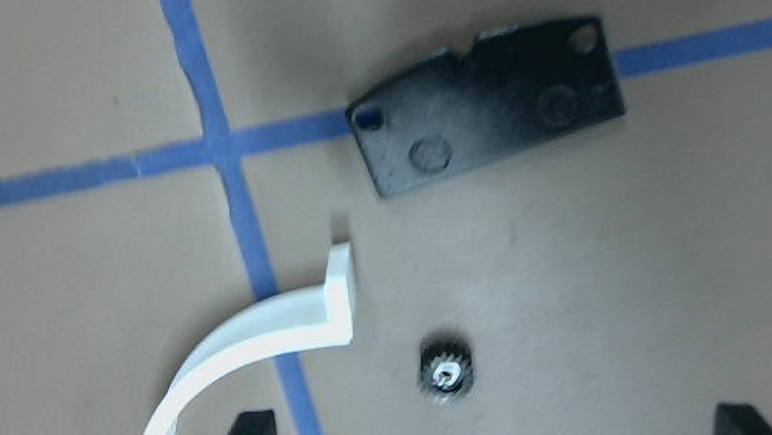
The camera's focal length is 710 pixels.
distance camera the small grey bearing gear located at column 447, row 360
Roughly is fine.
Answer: 11 inches
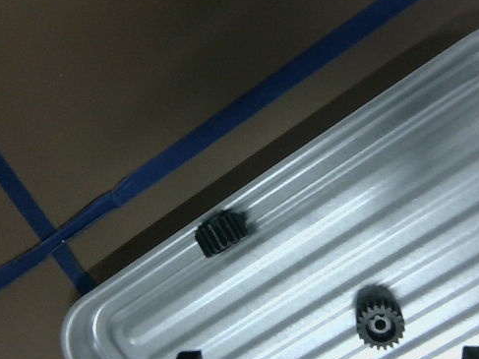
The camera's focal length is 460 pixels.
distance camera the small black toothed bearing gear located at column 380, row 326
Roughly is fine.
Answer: 8 inches
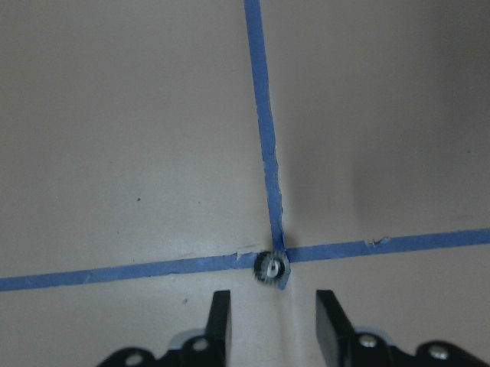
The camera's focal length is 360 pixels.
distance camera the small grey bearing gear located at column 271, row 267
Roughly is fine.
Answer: 9 inches
